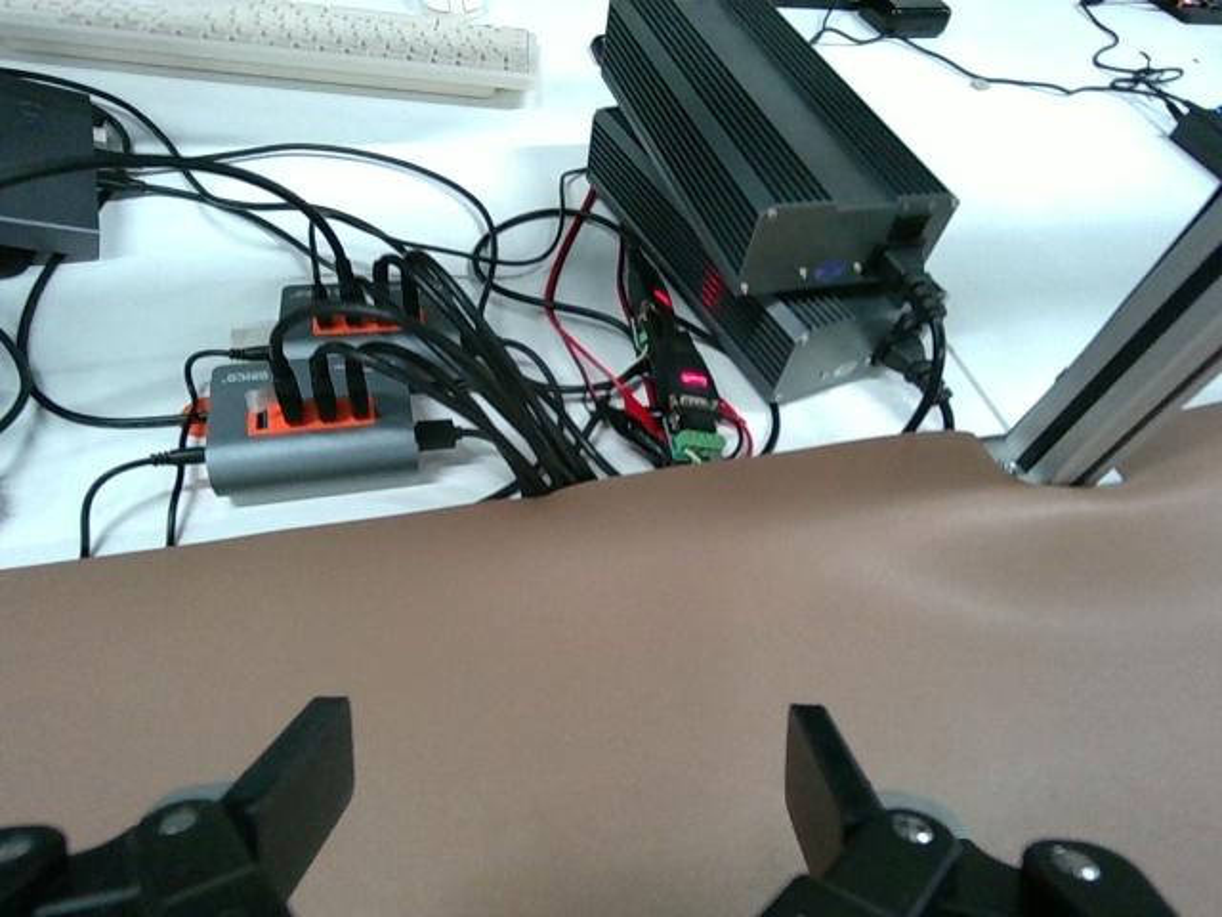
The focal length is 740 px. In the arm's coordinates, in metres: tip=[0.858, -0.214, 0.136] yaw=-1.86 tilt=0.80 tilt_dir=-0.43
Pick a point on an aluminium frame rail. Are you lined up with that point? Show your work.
Aluminium frame rail: at (1127, 373)
Spot straight below the gripper: (539, 875)
Offset right in the image ≈ 0.264 m
Offset up in the image ≈ 0.201 m
Image right, in the arm's axes = (cos(yaw), sin(yaw)) = (cos(-1.86), sin(-1.86)) = (-0.285, -0.958)
Image up, in the arm's axes = (-sin(yaw), cos(yaw)) = (0.958, -0.285)
Move = offset right × image right + offset up × image up = 0.264 × (-0.285, -0.958) + 0.201 × (0.958, -0.285) = (0.117, -0.310) m
Target = tip + move = (0.858, -0.214) + (0.117, -0.310) = (0.975, -0.524) m
Distance to move = √(0.117² + (-0.310)²) = 0.331 m
Lined up (within 0.02 m)? 0.331 ≥ 0.02, so no
